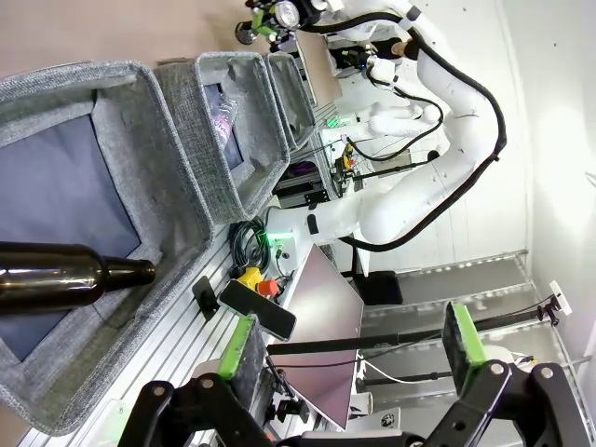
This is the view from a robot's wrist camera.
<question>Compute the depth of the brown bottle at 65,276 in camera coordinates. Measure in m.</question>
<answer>0.219 meters</answer>
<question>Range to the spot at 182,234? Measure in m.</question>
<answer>0.384 meters</answer>
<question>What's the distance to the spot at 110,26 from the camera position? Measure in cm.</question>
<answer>33.9 centimeters</answer>
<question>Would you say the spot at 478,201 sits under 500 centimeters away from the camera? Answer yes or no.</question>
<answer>yes</answer>
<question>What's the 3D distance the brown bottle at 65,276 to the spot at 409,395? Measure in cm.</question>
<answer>294.9 centimeters</answer>
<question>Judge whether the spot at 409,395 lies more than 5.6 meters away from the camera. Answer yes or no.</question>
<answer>no</answer>
